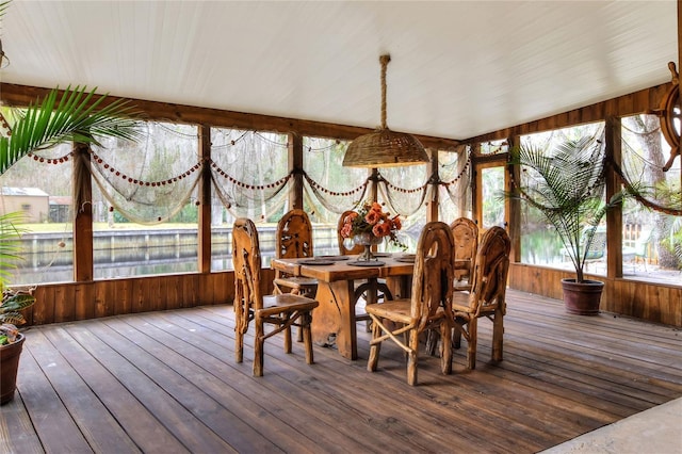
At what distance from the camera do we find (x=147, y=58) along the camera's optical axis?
3.80m

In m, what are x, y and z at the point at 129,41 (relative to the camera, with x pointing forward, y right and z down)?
(3.47, -1.58, -1.39)

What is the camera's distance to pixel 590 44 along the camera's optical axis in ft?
12.9

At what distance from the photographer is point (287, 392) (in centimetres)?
281

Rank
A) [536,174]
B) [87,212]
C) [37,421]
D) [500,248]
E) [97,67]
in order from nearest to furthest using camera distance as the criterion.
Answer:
[37,421] < [500,248] < [97,67] < [87,212] < [536,174]

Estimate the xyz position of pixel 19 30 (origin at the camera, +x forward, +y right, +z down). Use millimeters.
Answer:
(3191, -2216, -1356)

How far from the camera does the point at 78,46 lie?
3.51m

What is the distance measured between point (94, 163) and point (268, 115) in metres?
2.07

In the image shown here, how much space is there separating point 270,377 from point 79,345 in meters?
1.81

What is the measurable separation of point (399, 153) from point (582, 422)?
2.18 metres

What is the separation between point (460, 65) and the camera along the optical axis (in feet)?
14.1

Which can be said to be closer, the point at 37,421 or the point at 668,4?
the point at 37,421

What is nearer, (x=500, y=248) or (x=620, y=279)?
(x=500, y=248)

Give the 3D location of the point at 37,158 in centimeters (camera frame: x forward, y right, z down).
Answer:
(445, -291, -66)

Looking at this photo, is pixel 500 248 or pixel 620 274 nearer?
pixel 500 248

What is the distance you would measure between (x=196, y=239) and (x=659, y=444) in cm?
472

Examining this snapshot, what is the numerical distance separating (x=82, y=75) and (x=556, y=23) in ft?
13.2

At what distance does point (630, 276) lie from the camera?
17.1 feet

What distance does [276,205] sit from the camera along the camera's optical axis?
19.5ft

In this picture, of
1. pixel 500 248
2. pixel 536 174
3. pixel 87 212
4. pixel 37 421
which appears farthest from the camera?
pixel 536 174

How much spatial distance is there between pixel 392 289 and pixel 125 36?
9.56 feet

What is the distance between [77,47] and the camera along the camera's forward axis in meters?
3.53

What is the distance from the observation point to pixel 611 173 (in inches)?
209
